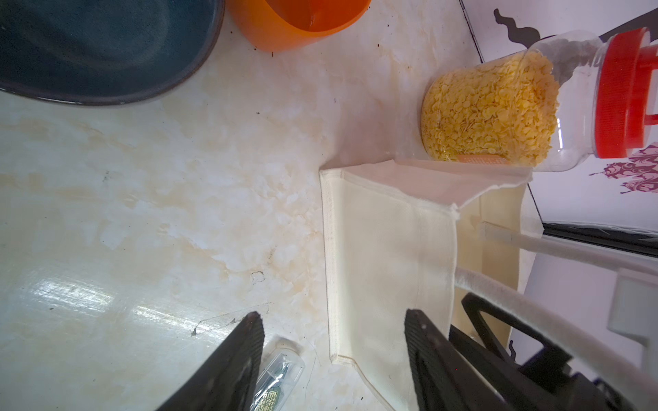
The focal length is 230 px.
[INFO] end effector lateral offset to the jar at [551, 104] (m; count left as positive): -0.23
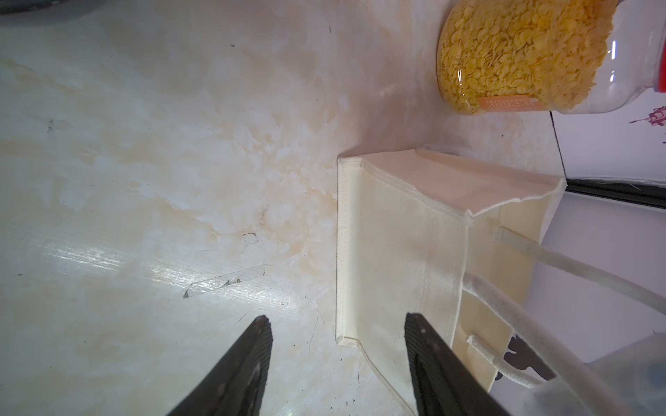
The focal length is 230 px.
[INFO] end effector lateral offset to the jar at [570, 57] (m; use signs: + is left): -0.21
